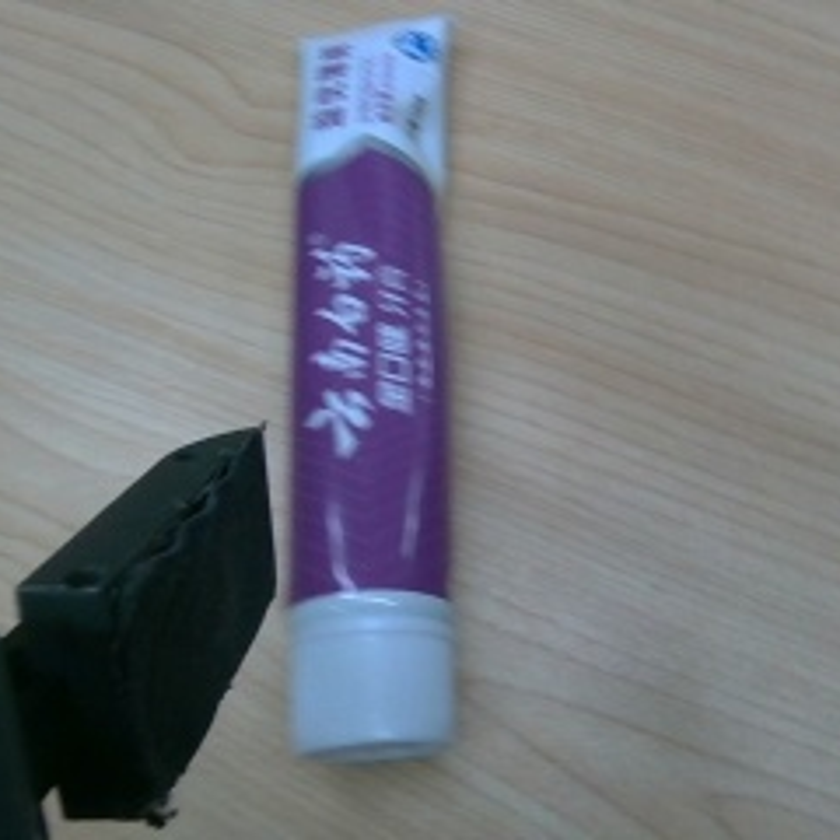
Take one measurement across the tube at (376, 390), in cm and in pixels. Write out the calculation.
Actual size ≈ 3.0 cm
Opposite edges: (292, 390), (446, 390)
Size in pixels = 446 - 292 = 154 px
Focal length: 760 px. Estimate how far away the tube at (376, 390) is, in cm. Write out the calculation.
Distance = focal length · actual size / size in pixels = 760 · 3.0 / 154 = 14.8 cm
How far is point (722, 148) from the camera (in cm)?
21.1
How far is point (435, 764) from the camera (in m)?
0.140
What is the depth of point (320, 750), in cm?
12.4
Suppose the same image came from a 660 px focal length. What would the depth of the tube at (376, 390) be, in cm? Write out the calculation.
Distance = focal length · actual size / size in pixels = 660 · 3.0 / 154 = 12.9 cm
